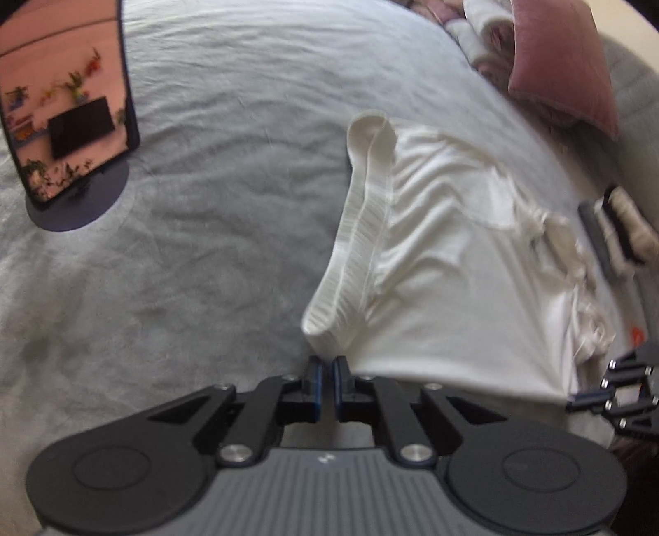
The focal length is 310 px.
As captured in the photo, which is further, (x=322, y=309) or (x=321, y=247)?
(x=321, y=247)

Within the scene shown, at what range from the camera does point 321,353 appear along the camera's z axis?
16.4 centimetres

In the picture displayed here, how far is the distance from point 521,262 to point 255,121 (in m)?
0.31

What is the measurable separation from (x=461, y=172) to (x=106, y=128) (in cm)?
34.6

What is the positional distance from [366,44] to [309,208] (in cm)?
47.1

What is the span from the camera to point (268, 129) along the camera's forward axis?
0.23 m

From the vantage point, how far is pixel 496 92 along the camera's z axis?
2.276 ft

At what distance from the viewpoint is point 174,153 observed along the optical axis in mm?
189

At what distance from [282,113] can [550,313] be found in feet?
1.17

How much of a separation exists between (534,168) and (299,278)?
591 mm

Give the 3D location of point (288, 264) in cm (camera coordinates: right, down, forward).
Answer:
(-2.3, -1.6, 18.6)

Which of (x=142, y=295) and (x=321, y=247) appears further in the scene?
(x=321, y=247)

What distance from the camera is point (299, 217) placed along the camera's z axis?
8.04 inches

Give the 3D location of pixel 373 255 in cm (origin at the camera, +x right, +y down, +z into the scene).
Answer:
(3.2, -2.3, 20.5)

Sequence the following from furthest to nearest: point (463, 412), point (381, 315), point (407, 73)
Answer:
1. point (407, 73)
2. point (381, 315)
3. point (463, 412)

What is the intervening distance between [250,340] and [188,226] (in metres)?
0.08

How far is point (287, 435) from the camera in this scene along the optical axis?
0.14 meters

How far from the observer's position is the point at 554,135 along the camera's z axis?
78.1cm

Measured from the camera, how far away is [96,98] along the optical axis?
0.334ft

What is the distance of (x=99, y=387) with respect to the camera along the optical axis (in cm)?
11.7

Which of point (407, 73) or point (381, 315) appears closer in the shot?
point (381, 315)

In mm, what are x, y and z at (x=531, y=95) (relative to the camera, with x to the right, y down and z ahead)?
(631, -598, 644)

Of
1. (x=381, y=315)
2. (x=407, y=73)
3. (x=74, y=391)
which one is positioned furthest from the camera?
(x=407, y=73)
